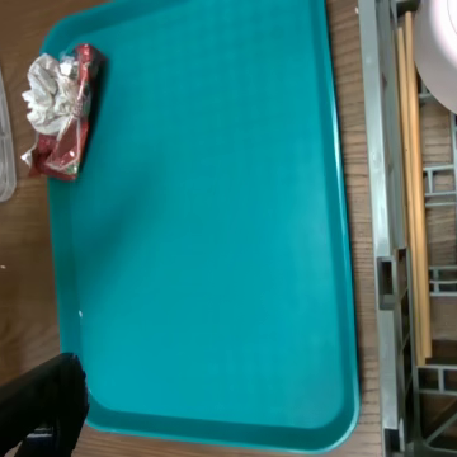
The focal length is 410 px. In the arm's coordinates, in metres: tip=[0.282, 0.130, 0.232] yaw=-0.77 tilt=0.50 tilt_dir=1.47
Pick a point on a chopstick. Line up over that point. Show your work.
Chopstick: at (408, 84)
Going straight down, the gripper lands at: (379, 261)
Gap right in the picture ≈ 0.020 m
Gap up in the picture ≈ 0.126 m
Picture right, in the arm's axes = (cos(yaw), sin(yaw)) = (cos(-0.77), sin(-0.77)) = (0.718, -0.696)
Picture up, in the arm's axes = (-sin(yaw), cos(yaw)) = (0.696, 0.718)
Move = gap right × picture right + gap up × picture up = 0.020 × (0.718, -0.696) + 0.126 × (0.696, 0.718) = (0.102, 0.077) m
New position = tip + move = (0.282, 0.130) + (0.102, 0.077) = (0.384, 0.207) m
Length of the move = √(0.102² + 0.077²) = 0.128 m
Lined up before the move (within 0.02 m)? 0.128 ≥ 0.02, so no
